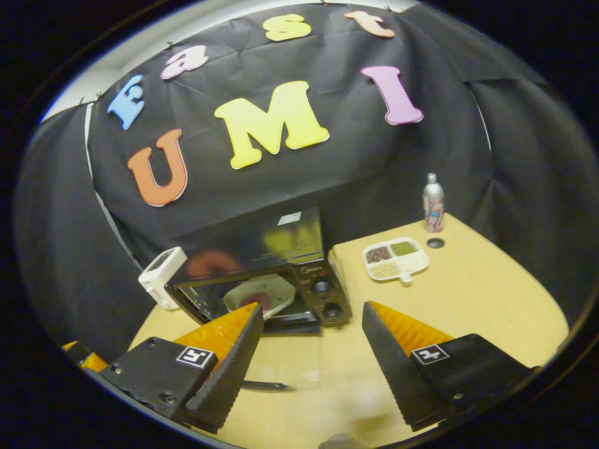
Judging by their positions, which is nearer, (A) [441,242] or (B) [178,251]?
(A) [441,242]

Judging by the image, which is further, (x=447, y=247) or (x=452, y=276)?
(x=447, y=247)

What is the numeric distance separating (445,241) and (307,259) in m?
0.45

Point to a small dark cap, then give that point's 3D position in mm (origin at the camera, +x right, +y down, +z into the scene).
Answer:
[435,243], at (386, 59, 468)

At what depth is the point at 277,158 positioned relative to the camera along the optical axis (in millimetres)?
627

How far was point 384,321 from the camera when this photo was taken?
0.341 feet

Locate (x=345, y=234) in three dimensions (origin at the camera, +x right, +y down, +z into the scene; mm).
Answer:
(168, 42, 706)

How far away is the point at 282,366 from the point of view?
282 millimetres

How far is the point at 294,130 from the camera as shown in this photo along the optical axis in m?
0.59

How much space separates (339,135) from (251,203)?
1.302ft

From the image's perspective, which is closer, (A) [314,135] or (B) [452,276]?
(B) [452,276]

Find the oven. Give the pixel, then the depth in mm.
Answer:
[257, 243], 392 mm

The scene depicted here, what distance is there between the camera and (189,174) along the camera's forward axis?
639 mm

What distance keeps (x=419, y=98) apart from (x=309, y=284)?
2.592ft

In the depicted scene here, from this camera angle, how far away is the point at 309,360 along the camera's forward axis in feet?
0.94

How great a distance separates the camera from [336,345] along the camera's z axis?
303 millimetres

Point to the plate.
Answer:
(260, 294)

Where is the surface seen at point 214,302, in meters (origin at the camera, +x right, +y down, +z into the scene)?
(-0.217, 0.220, 0.435)

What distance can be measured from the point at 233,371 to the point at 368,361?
0.29 metres

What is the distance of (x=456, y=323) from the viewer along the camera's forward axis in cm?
23.3

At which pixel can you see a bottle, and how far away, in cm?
(433,202), 46.8 cm
